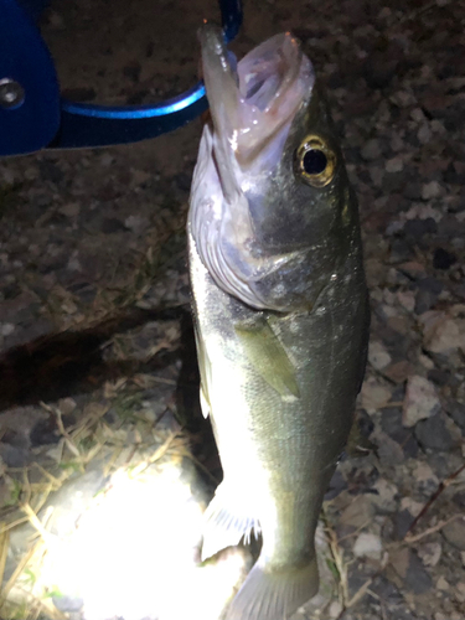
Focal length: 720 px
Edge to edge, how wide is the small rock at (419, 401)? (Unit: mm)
My estimate is 21 mm.
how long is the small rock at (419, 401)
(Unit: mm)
close to 30 mm
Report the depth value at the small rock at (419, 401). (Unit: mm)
441 mm or so.
